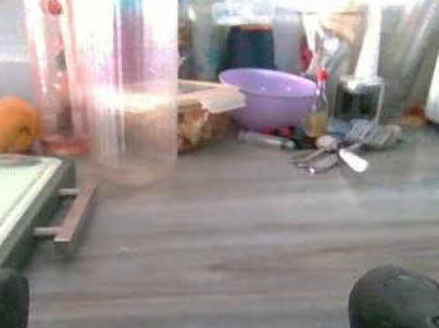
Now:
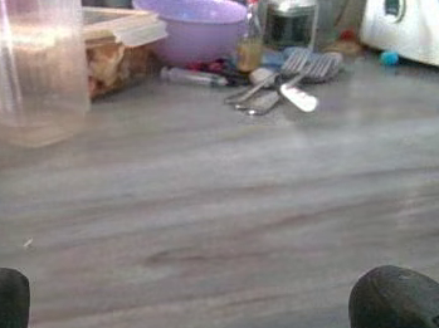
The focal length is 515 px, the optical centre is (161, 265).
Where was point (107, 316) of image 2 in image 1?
[176, 298]
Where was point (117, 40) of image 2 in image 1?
[203, 107]
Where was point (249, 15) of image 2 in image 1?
[318, 91]
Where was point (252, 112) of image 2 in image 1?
[312, 170]
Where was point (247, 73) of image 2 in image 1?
[313, 139]
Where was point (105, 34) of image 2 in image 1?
[193, 102]
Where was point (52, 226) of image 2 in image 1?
[140, 240]
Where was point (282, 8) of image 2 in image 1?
[350, 86]
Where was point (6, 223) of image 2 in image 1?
[107, 235]
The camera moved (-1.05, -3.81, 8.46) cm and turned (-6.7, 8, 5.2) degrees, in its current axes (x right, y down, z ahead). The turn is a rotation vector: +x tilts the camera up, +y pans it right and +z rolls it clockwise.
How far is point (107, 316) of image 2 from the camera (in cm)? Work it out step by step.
In image 1: (176, 298)
Lens distortion: small
With the camera's turn undone = (176, 298) rotated by (6.7, -8, -5.2) degrees = (104, 239)
Disparity in y = 239 - 316 = -77 px
Pixels from centre = 239 - 265 = -26 px
Depth = (focal length * move down - pixels from centre * move ahead) / disparity = (515 * (-3.81) - (-26) * 8.46) / (-77) = (-1962.15 - (-219.96)) / (-77) = -1742.19 / (-77) = 22.6 cm
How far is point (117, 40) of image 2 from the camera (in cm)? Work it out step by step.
In image 1: (203, 107)
Lens distortion: small
With the camera's turn undone = (203, 107) rotated by (6.7, -8, -5.2) degrees = (113, 38)
Disparity in x = 113 - 117 = -4 px, too small to triangulate
Depth by eye: about 47.1 cm
